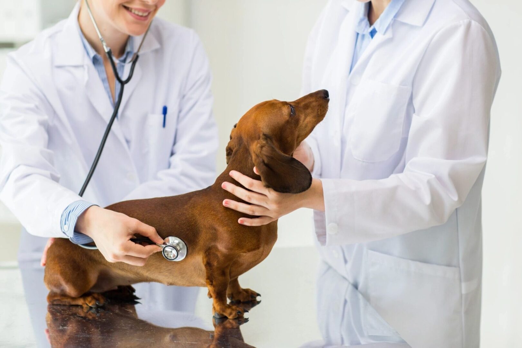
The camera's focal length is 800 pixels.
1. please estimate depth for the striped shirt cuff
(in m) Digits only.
1.40
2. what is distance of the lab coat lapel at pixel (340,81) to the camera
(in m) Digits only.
1.60
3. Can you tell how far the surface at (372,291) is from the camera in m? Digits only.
1.57
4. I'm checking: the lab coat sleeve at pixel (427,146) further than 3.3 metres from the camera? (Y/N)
N.
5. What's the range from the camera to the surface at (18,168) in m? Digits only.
1.54
